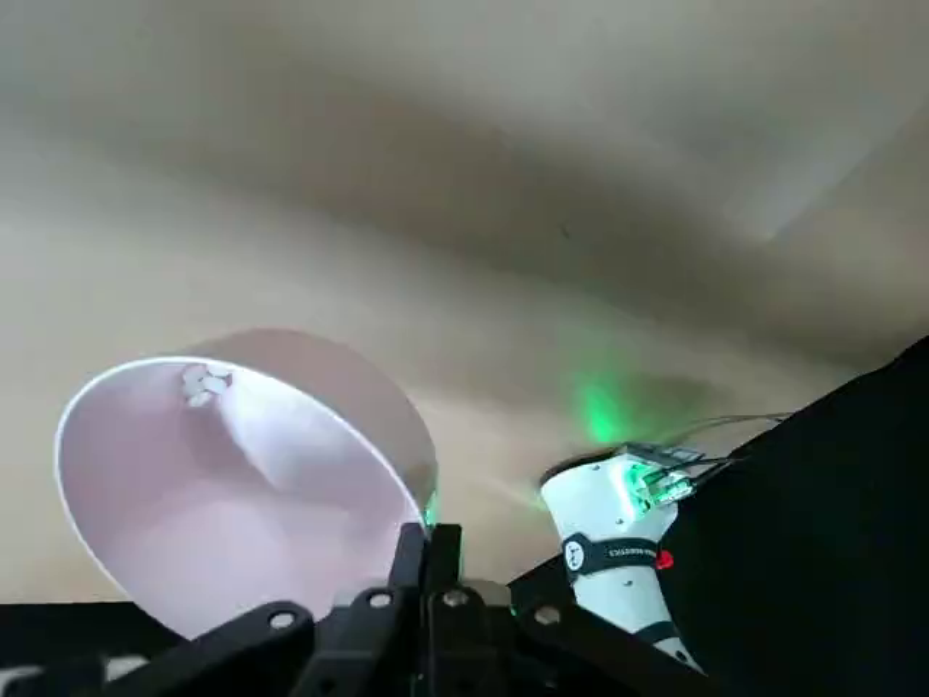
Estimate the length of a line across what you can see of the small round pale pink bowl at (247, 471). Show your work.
Real span ≈ 10.8 cm
Edge pixels: (74, 529), (429, 436)
Span in pixels = √((429 - 74)² + (529 - 436)²) = 367 px
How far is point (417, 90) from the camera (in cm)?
33.7
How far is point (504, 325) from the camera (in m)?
0.530
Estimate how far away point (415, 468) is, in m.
0.154
